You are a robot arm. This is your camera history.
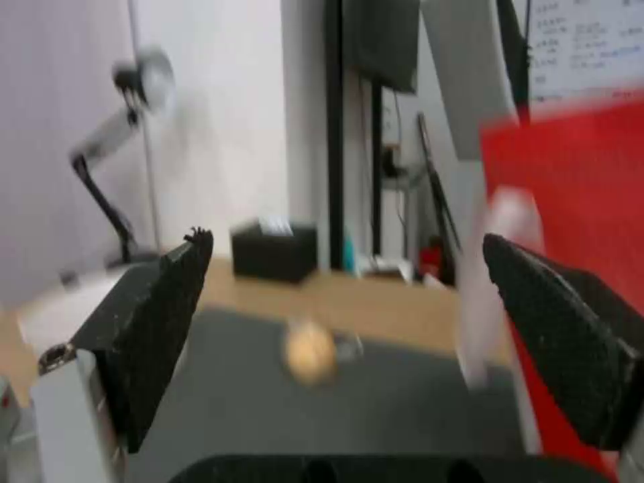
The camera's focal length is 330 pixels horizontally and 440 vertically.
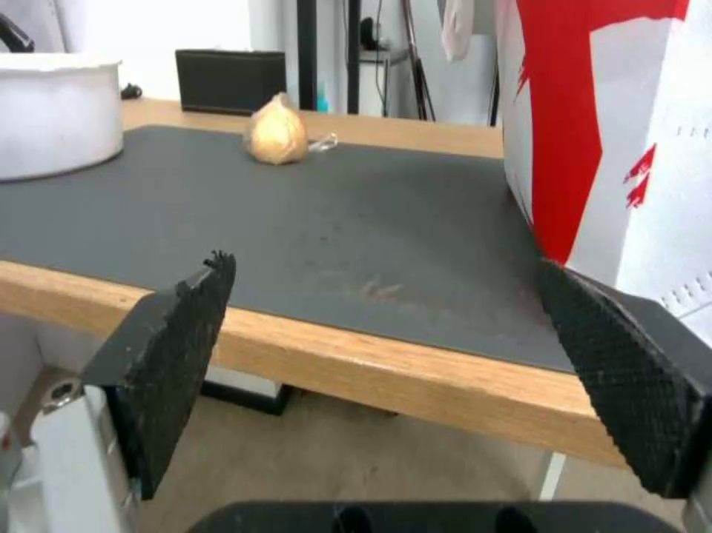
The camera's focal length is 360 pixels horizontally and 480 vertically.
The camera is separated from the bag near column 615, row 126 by 191 mm.
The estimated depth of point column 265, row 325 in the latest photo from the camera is 235 mm.
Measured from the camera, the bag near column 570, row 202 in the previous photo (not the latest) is 184 mm away.
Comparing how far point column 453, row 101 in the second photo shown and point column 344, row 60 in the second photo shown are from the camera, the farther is point column 453, row 101 in the second photo shown.
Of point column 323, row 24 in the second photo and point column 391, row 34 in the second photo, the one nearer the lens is point column 323, row 24 in the second photo.
